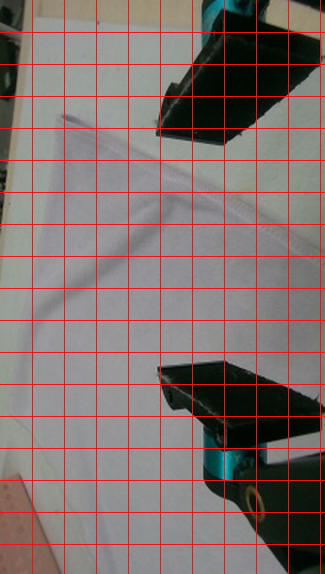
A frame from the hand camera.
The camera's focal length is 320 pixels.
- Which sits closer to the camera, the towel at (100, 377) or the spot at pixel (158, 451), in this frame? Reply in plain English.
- The spot at pixel (158, 451) is in front.
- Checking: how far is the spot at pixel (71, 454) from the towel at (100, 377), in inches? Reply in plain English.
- Best guess: 4.6 inches.
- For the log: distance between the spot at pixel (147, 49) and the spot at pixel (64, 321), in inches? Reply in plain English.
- 9.5 inches or so.
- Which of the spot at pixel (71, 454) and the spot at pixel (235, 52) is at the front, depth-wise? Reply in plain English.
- The spot at pixel (235, 52), it seems.
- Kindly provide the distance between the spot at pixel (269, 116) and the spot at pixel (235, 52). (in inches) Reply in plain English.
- I get 4.1 inches.
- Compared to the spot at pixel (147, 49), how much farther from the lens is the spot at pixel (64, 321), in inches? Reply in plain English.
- It's 4.4 inches farther away.
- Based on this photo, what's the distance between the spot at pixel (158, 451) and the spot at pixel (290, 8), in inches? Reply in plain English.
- That's roughly 10.9 inches.
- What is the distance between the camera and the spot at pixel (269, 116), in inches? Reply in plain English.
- About 6.3 inches from the camera.
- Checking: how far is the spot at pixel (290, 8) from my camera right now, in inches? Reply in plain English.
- It's roughly 5.8 inches from the lens.
